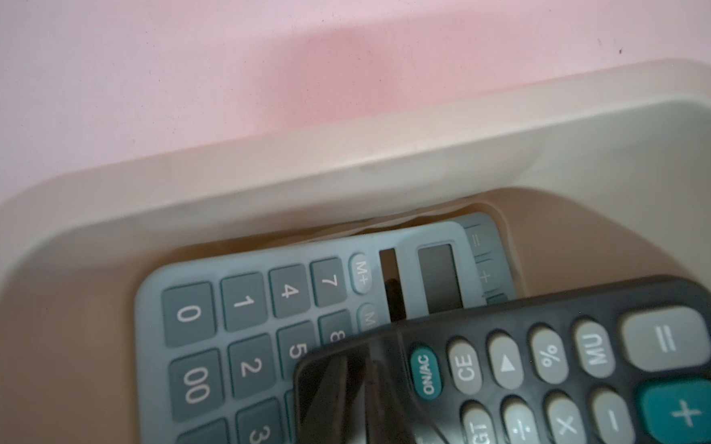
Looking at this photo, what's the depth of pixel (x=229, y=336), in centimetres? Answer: 10.2 cm.
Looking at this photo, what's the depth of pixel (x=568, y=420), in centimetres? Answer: 10.0 cm.
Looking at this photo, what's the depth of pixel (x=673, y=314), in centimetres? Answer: 9.6 cm.
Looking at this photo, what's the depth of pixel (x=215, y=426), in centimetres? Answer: 9.5 cm.
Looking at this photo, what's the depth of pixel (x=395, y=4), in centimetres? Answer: 23.3 cm.
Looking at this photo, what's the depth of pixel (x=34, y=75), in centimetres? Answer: 19.7 cm.
